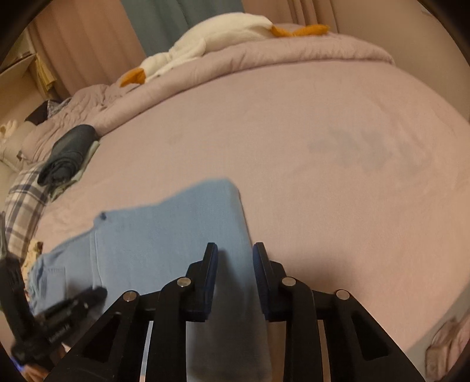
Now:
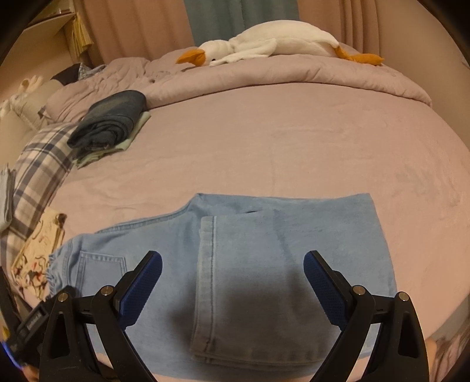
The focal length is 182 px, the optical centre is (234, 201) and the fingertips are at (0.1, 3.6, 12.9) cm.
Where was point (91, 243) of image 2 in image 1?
[48, 260]
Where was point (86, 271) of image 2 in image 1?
[47, 281]
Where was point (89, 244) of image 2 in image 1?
[47, 260]
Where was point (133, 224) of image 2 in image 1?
[67, 243]
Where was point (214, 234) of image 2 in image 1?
[95, 243]
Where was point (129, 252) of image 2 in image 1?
[66, 263]
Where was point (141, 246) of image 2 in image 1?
[72, 257]
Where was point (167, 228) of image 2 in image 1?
[83, 243]
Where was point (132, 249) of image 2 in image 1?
[68, 260]
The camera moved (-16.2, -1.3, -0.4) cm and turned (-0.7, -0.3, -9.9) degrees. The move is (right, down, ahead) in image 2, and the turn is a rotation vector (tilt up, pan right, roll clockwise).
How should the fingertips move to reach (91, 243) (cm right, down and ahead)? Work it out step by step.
In image 1: (48, 260)
Lens distortion: too large to triangulate
Depth by eye ≈ 19.5 cm
Right of the camera ≈ -20.3 cm
Down from the camera ≈ 6.1 cm
Offset = (right, down, depth) - fingertips = (-20.3, 6.1, 19.5) - (0.1, 3.6, 12.9) = (-20.4, 2.5, 6.6) cm
Is that point where the fingertips would close? no
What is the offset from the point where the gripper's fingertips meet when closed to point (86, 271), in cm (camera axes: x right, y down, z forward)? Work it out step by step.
In image 1: (47, 281)
Lens distortion: too large to triangulate
Depth by eye ≈ 17.8 cm
Right of the camera ≈ -20.9 cm
Down from the camera ≈ 10.0 cm
Offset = (right, down, depth) - fingertips = (-20.9, 10.0, 17.8) - (0.1, 3.6, 12.9) = (-21.0, 6.4, 4.9) cm
Is that point where the fingertips would close? no
